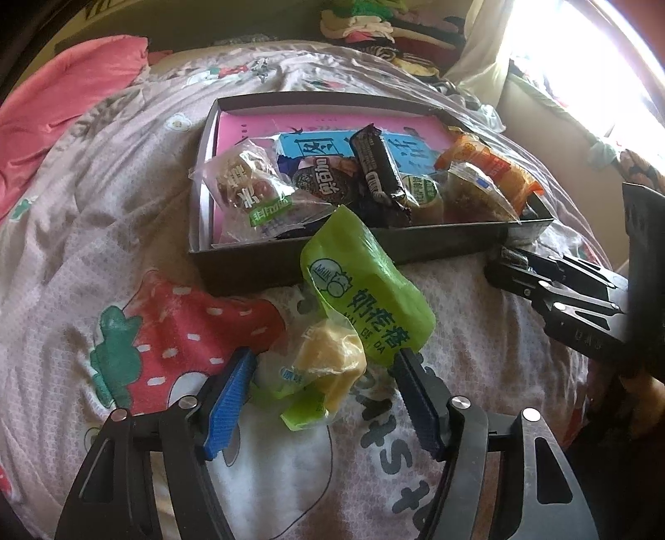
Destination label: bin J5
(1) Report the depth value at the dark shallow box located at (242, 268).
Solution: Approx. 4.5 in
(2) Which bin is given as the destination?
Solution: Bin J5
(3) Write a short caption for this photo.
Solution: A gripper reaches toward a green and clear snack packet on a bed, in front of a shallow box of wrapped snacks.
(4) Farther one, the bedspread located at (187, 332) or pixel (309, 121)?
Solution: Pixel (309, 121)
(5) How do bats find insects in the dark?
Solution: Many bats make high-pitched calls and listen for the echoes that bounce back.
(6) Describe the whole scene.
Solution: Black gripper jaws are open around a green and clear wrapped snack on a light sheet printed with strawberries. Behind it is a dark shallow box holding several wrapped snacks, and another black gripper is on the right. A pink pillow, a stack of folded clothes and a bright window are in the background.
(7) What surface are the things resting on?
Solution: A bed with a patterned sheet
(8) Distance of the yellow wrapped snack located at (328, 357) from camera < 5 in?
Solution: Yes
